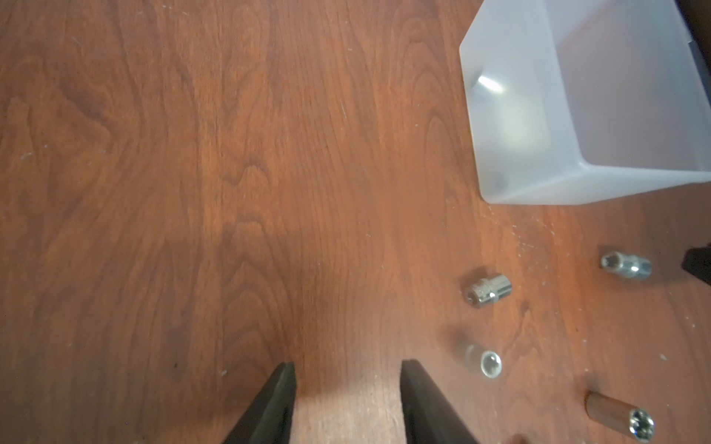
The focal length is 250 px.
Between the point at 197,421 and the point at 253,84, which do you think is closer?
the point at 197,421

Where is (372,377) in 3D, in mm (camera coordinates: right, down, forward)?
(13, 83, 146)

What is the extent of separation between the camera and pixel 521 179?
0.147m

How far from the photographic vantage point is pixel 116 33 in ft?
0.501

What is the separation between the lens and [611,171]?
0.115 m

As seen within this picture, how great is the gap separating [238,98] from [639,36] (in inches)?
10.69

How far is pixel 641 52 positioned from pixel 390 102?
0.169 meters

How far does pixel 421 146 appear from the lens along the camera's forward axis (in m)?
0.184

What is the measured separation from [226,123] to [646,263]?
0.312 metres

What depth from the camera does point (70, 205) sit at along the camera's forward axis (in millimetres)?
131

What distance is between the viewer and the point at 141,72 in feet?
0.496

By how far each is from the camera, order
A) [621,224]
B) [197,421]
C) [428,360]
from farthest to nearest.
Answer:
1. [621,224]
2. [428,360]
3. [197,421]

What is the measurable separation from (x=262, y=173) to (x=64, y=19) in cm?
14.3

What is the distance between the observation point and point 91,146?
0.453 feet

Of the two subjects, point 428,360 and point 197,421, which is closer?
point 197,421

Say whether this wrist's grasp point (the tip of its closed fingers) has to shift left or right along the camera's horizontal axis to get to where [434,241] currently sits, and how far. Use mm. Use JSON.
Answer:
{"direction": "right", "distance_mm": 57}

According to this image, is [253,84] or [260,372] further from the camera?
[253,84]

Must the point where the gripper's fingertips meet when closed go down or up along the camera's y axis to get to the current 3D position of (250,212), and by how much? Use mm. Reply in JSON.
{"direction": "up", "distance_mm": 58}

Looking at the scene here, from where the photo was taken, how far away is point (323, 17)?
186 mm

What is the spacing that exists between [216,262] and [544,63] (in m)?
0.201

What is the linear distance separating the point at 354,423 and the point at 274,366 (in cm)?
5.4

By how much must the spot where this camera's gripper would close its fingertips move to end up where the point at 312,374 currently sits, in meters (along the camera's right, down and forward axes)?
(-0.021, 0.027, 0.044)

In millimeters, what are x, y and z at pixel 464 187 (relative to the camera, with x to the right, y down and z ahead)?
(85, -27, 185)

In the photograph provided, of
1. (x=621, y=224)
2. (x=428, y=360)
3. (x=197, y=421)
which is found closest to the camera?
(x=197, y=421)

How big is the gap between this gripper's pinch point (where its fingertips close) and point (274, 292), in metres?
0.067

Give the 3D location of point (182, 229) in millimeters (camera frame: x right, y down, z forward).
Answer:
(-95, 2, 140)

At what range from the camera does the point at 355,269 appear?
0.156 metres
